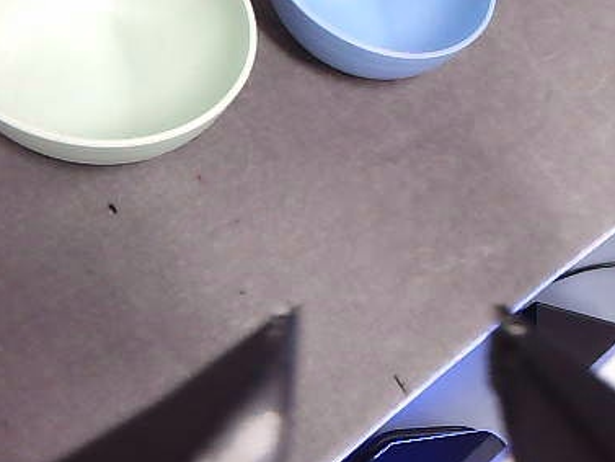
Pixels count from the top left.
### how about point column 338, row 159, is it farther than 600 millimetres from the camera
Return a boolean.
false

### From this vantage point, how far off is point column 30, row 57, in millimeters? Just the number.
374

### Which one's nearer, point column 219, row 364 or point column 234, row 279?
point column 219, row 364

